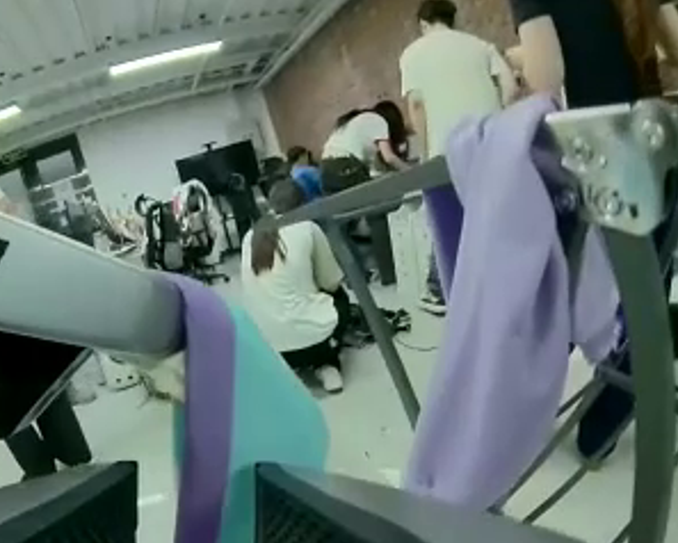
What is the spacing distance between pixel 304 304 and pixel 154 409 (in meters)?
0.93

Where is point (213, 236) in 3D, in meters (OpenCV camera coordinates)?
(-1.367, -0.416, 3.691)

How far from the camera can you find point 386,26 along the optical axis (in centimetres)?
291.5

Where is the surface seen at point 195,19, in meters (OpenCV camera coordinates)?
(-1.265, -2.728, 3.029)

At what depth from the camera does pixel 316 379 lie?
160.0 cm

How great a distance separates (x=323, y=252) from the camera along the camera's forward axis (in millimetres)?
1500

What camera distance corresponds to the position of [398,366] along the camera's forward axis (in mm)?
416

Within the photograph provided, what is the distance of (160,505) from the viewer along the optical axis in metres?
0.89

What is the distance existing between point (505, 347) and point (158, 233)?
2472mm

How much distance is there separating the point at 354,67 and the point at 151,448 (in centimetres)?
374.6

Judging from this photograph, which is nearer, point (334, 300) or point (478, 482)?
point (478, 482)

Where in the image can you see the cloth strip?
[227,475]

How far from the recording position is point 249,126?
473.8 cm

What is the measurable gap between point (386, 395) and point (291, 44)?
4124 millimetres

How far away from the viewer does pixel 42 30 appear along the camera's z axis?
73.94 inches

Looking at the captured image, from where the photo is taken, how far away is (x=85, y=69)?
262.9 cm

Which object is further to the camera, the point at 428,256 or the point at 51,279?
the point at 428,256

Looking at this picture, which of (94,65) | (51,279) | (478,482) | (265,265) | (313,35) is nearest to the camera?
(51,279)
